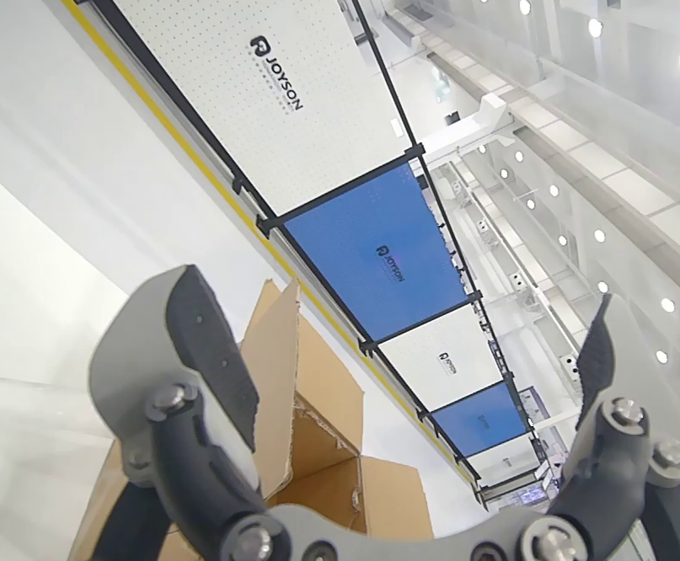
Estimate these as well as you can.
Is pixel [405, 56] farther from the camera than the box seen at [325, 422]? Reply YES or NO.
YES
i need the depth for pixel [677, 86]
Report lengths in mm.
It's 5021 mm away.
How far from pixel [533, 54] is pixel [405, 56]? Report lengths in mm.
About 2568 mm, straight-line.
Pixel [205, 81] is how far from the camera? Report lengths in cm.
I'd estimate 220.4 cm.
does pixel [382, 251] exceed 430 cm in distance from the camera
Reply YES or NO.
NO
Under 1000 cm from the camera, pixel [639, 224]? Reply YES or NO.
YES
